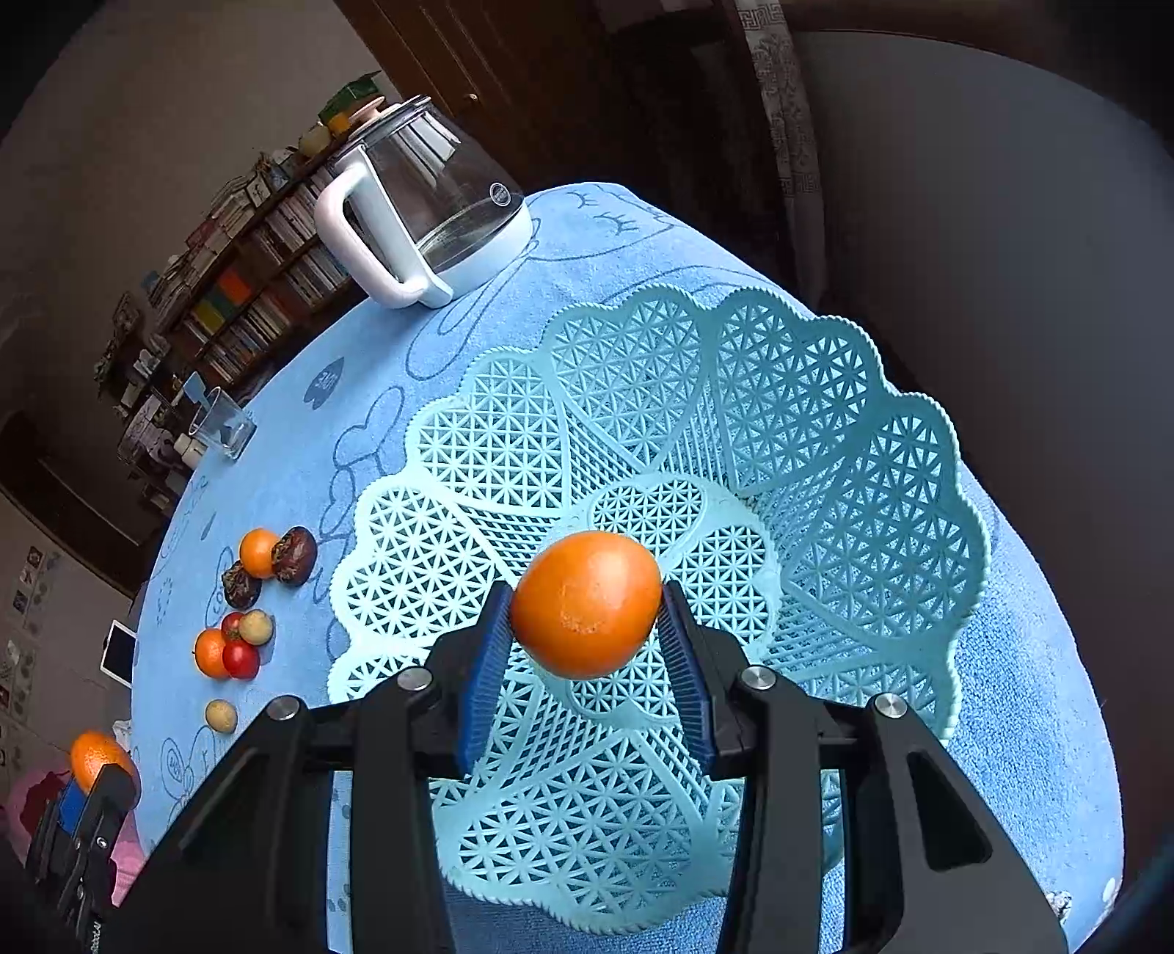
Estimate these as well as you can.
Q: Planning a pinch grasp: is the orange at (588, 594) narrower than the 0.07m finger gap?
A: yes
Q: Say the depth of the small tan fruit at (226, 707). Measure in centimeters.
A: about 21.0cm
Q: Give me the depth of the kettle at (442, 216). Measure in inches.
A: about 12.8in
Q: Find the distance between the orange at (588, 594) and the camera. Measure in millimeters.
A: about 103mm
